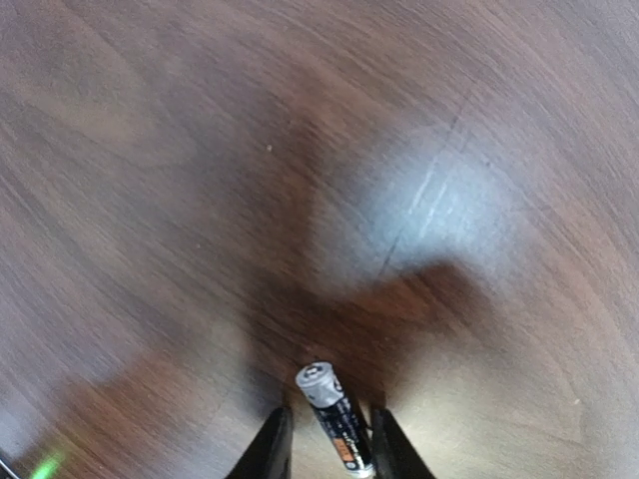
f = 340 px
From the camera, how far is the spot at <75, 239>, in centimeters? Answer: 8.6 cm
Is the spot at <532, 419> or is the spot at <605, 148> the farther one from the camera? Answer: the spot at <532, 419>
What depth would a depth sensor at the camera report for the spot at <177, 315>, in centimeters? Answer: 8.9 cm
please estimate depth for the spot at <299, 136>
Use centimeters. Answer: 7.7 cm
Estimate the distance from the camera to the spot at <594, 219>. Use centimeters. Answer: 7.7 cm
How far do you reckon the spot at <594, 219> is from the spot at <177, 315>, in centimeters? Answer: 12.5 cm
